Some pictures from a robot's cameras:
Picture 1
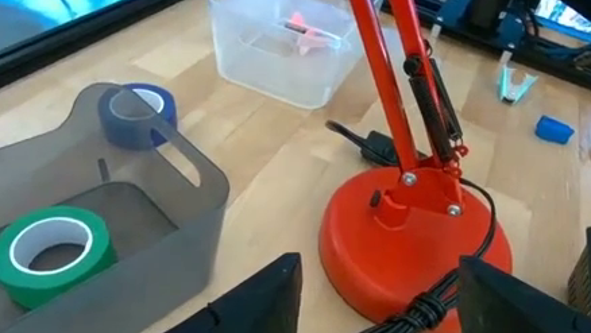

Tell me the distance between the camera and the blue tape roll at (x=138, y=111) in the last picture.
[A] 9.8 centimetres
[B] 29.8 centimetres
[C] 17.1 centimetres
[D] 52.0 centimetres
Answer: [B] 29.8 centimetres
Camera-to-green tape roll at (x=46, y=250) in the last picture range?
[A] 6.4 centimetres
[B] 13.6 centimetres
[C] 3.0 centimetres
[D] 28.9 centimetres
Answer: [D] 28.9 centimetres
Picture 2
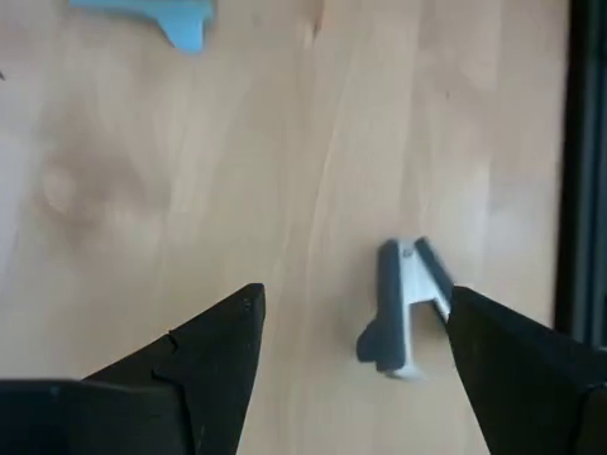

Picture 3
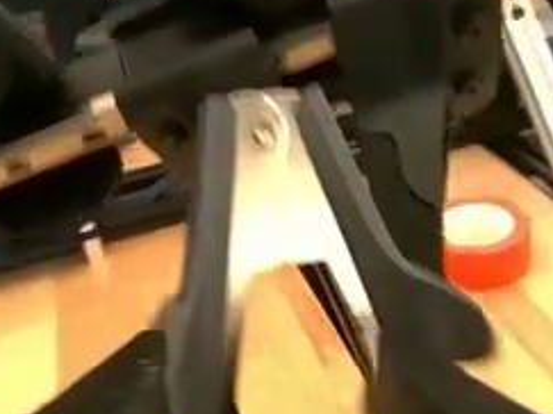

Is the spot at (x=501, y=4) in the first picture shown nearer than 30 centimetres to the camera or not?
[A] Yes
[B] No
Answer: [B] No
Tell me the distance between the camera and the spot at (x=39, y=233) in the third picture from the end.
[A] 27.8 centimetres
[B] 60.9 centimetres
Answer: [A] 27.8 centimetres
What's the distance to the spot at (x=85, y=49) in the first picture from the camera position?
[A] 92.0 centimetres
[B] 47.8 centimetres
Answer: [B] 47.8 centimetres
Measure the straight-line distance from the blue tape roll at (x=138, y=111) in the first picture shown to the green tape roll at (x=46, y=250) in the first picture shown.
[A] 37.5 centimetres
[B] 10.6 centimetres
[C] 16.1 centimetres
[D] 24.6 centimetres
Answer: [B] 10.6 centimetres
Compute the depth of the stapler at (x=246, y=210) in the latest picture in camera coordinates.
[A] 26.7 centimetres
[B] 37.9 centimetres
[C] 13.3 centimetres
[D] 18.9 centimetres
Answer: [C] 13.3 centimetres
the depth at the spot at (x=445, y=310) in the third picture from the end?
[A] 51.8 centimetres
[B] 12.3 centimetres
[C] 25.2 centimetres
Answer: [C] 25.2 centimetres
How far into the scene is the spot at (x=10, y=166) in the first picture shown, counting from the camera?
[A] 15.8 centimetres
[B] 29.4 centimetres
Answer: [B] 29.4 centimetres
